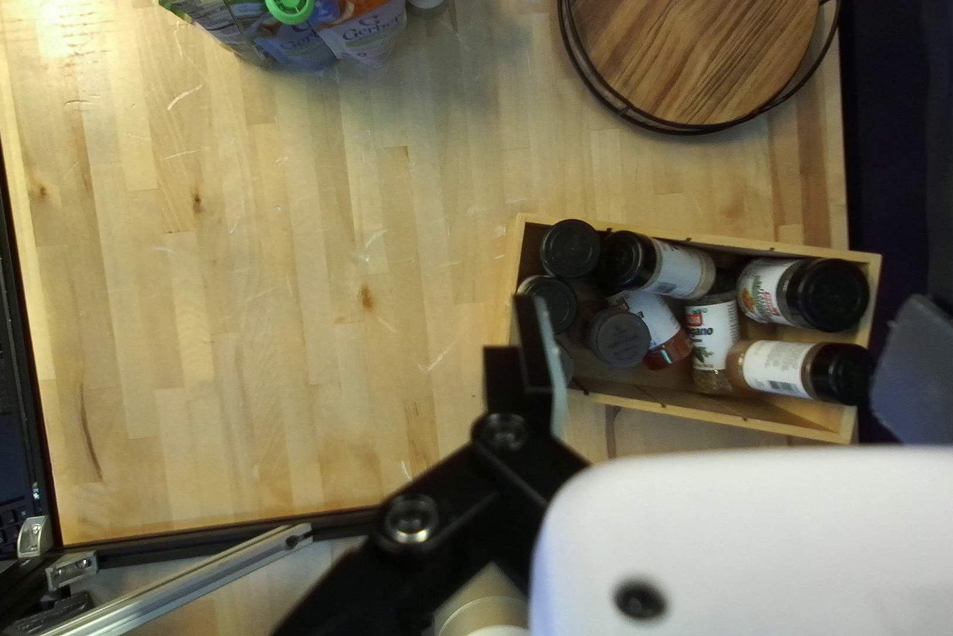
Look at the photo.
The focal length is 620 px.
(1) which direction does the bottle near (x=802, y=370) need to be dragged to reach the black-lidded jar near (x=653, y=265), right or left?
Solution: left
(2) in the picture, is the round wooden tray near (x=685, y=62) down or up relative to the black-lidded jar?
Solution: up
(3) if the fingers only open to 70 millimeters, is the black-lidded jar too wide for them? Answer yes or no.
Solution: no
